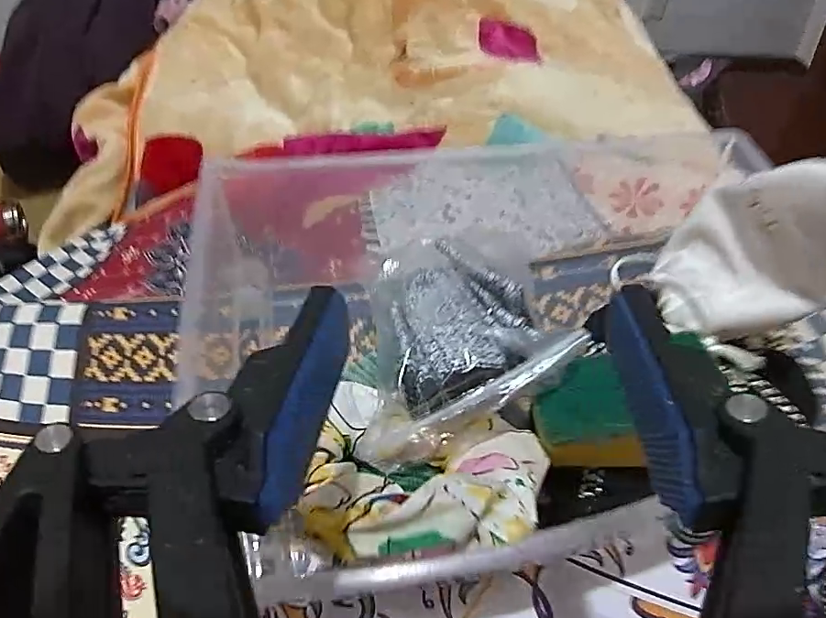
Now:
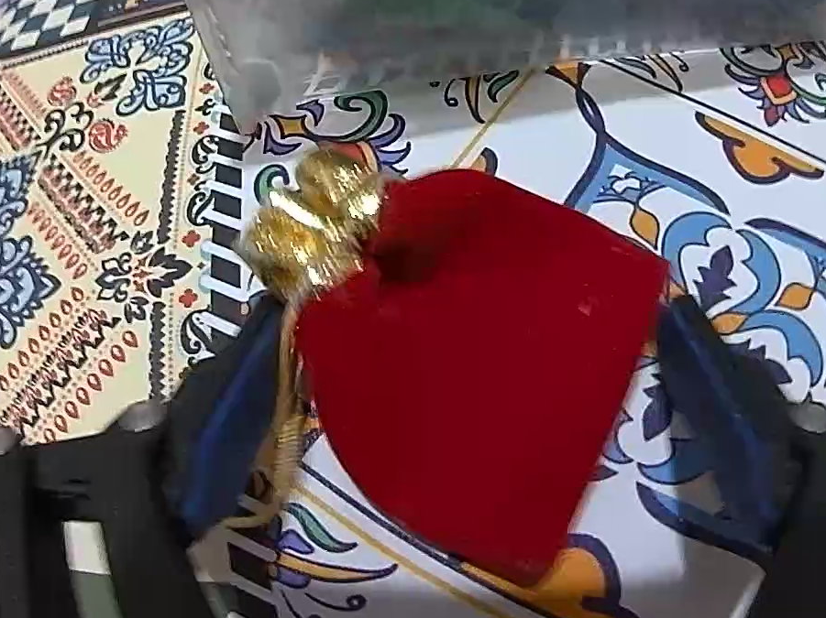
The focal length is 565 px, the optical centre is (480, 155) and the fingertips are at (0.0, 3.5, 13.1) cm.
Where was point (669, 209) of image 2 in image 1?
out of view
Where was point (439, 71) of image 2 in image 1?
[419, 580]
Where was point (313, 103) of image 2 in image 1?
[312, 600]
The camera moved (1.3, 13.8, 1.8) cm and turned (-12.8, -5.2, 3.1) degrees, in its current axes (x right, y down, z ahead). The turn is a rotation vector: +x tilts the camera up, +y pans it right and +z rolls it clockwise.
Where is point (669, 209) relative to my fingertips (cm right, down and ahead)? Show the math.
Same point in image 1: out of view, so can't triangulate
Depth by eye: about 14.3 cm
Right of the camera: about 5.0 cm
Down from the camera: about 1.4 cm
Offset = (right, down, depth) - fingertips = (5.0, 1.4, 14.3) - (0.0, 3.5, 13.1) = (5.0, -2.1, 1.2) cm
Between the fingers? no
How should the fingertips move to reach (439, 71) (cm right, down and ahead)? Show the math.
Same point in image 1: (419, 580)
Lens distortion: too large to triangulate
Depth by eye: about 16.6 cm
Right of the camera = (x - centre x) * depth / focal length = (439 - 480) * 16.6 / 565 = -1.2 cm
Down from the camera = (y - centre y) * depth / focal length = (71 - 155) * 16.6 / 565 = -2.5 cm
Offset = (right, down, depth) - fingertips = (-1.2, -2.5, 16.6) - (0.0, 3.5, 13.1) = (-1.2, -6.0, 3.5) cm
Between the fingers? no
